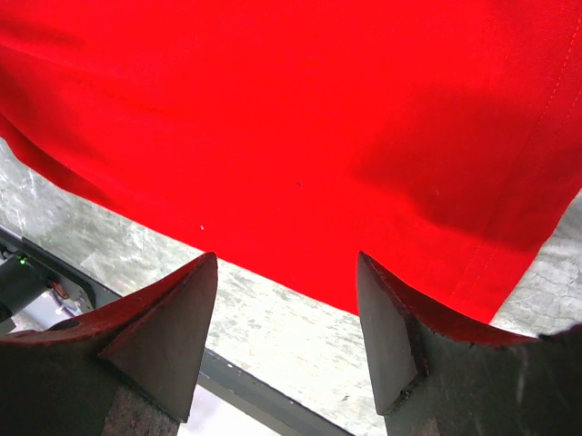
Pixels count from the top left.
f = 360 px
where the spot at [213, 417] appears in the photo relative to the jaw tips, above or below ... below
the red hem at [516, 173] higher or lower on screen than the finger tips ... higher
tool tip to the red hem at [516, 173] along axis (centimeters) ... 2
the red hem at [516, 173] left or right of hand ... right
